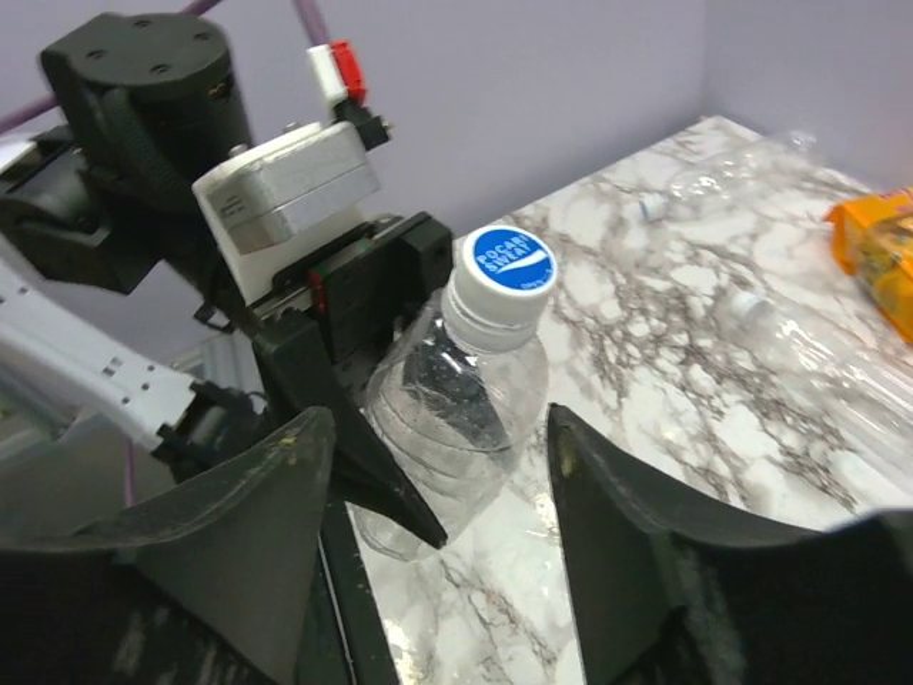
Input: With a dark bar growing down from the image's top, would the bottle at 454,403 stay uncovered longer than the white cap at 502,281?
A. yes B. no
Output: A
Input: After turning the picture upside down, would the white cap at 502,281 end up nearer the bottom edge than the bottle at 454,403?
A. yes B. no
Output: A
